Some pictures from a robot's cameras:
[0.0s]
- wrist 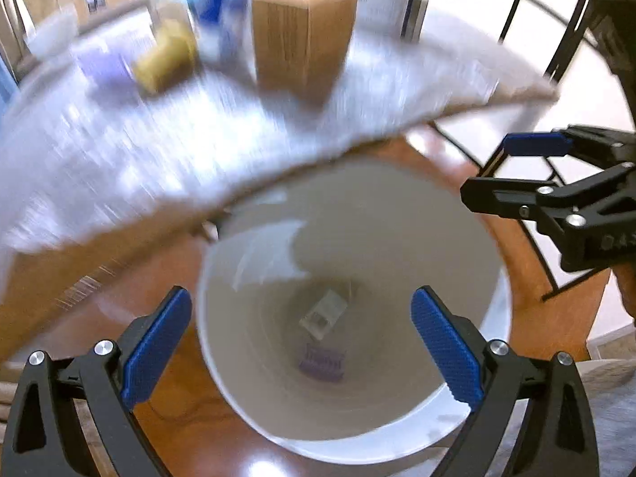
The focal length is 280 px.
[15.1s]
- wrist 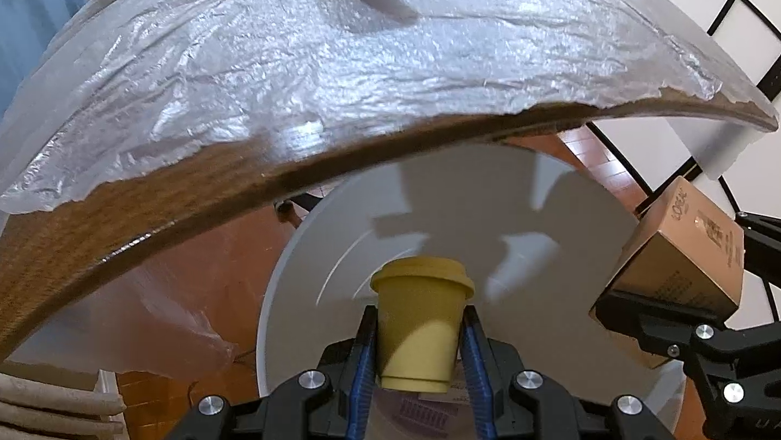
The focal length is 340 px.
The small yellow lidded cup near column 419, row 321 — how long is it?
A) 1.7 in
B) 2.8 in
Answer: A
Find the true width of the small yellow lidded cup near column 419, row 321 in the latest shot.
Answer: 1.0 in
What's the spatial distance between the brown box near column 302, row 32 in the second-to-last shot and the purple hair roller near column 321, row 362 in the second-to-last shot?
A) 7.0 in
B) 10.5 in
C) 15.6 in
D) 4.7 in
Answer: C
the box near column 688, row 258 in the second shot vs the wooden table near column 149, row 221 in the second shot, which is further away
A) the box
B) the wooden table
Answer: A
